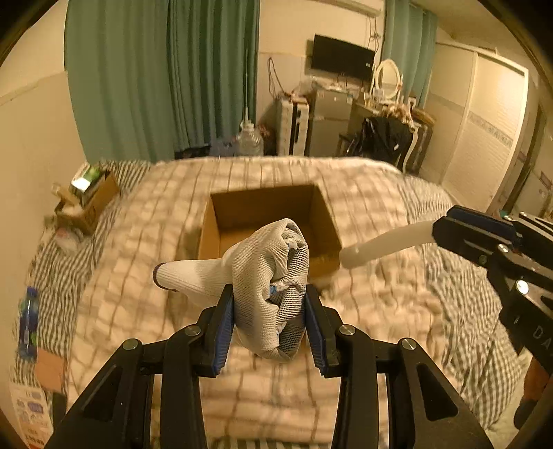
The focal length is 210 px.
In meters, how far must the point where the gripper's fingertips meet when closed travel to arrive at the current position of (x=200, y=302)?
0.061

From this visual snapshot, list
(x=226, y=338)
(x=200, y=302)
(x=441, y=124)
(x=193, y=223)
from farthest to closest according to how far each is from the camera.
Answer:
1. (x=441, y=124)
2. (x=193, y=223)
3. (x=200, y=302)
4. (x=226, y=338)

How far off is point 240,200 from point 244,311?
1.082 ft

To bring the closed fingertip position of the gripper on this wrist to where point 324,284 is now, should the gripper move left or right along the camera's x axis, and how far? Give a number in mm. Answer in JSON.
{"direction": "right", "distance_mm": 89}

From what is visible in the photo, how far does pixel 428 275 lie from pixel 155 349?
19.65 inches

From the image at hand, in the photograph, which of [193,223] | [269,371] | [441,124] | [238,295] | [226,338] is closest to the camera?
[226,338]

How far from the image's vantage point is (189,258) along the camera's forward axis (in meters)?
0.397

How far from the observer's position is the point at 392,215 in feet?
1.536

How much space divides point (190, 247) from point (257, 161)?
382 millimetres

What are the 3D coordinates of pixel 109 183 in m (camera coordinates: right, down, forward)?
(-0.499, -0.143, 0.493)

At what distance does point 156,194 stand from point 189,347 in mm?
526

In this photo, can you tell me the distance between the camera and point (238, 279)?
0.109 m

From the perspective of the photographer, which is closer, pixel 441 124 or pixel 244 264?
pixel 244 264

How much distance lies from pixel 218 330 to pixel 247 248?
51 mm

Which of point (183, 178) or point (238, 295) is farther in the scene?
point (183, 178)

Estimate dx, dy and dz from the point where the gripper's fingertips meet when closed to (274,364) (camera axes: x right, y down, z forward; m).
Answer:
(0.001, 0.166, 0.142)

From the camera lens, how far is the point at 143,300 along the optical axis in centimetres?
30.8

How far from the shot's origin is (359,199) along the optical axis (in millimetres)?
516

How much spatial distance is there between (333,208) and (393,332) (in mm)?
317

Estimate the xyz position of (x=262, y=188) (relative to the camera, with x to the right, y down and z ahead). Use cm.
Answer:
(-2.1, -7.9, 39.6)

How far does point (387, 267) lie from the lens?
1.270 feet

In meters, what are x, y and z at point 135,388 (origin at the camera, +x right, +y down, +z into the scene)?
(-0.045, 0.052, 0.044)

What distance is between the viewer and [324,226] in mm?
384

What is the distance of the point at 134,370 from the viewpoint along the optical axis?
0.049m

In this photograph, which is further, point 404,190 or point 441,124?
point 441,124

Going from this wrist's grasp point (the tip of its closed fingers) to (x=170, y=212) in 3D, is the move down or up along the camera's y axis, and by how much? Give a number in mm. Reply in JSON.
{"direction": "up", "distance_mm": 76}

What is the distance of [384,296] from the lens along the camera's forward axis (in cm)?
35.1
